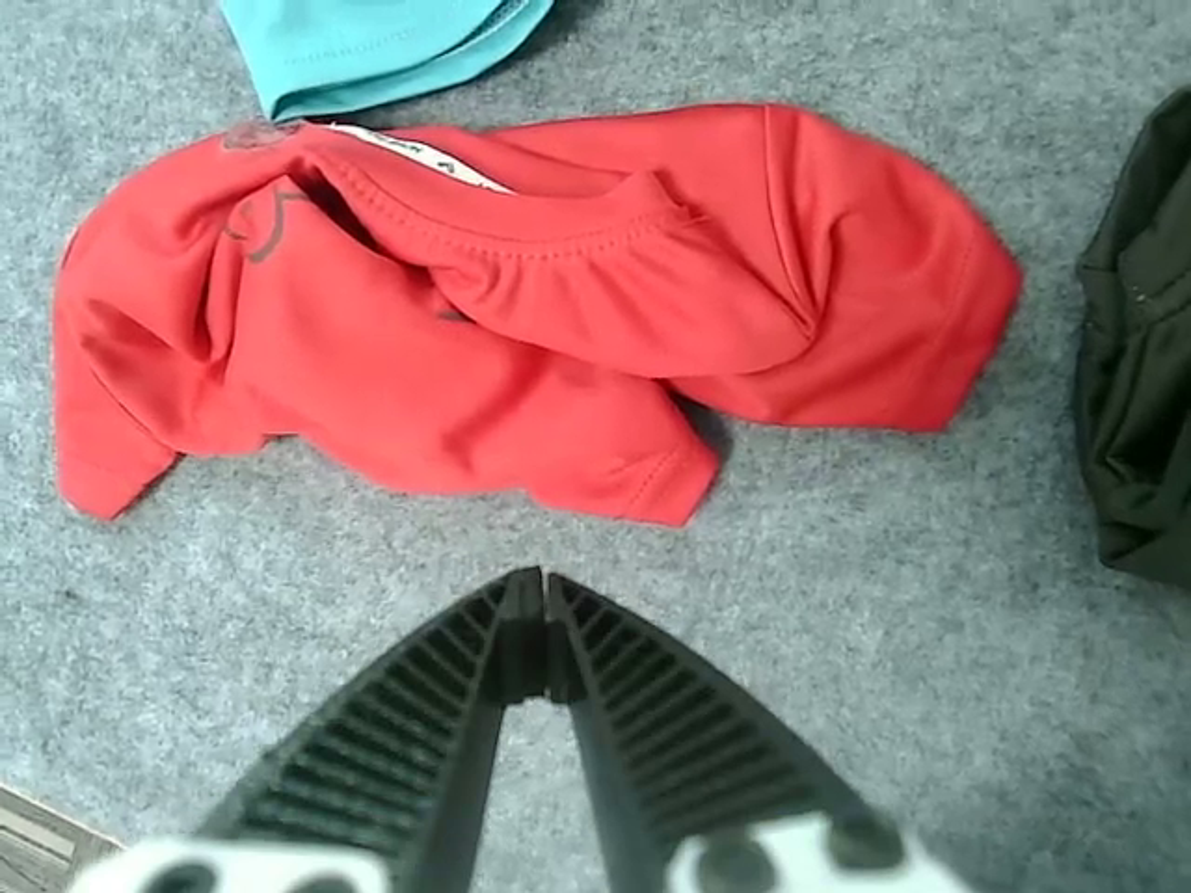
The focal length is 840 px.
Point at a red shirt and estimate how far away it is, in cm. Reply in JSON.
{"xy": [468, 317], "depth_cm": 22.9}
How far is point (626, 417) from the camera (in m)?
0.233
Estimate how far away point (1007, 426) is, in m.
0.242
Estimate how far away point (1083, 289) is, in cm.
23.5
